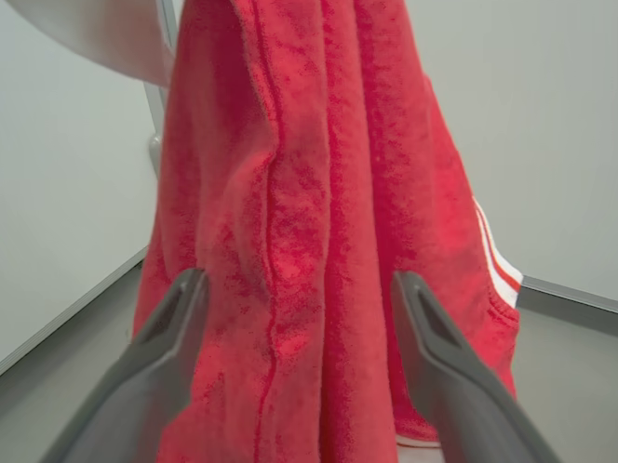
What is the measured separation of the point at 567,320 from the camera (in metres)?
0.70

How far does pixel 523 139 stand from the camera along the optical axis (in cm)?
56.7

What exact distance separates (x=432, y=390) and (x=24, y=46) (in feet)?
1.91

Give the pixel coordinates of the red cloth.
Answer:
(292, 146)

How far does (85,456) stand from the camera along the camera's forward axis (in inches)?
2.40

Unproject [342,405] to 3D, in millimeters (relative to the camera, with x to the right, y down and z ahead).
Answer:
(9, 47, 121)

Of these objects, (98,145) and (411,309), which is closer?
(411,309)

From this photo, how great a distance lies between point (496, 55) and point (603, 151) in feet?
0.54

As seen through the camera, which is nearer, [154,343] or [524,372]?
[154,343]

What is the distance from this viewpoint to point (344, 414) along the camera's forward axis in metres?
0.12

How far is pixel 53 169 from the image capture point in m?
0.56

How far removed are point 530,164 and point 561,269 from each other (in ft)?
0.53

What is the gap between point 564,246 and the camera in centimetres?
61.4

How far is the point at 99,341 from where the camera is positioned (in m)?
0.69

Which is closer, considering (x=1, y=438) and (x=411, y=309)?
(x=411, y=309)

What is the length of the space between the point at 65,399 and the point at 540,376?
0.65 m

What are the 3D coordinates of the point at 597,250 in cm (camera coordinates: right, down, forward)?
(36.8, 2.5, 59.7)

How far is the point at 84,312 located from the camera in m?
0.73
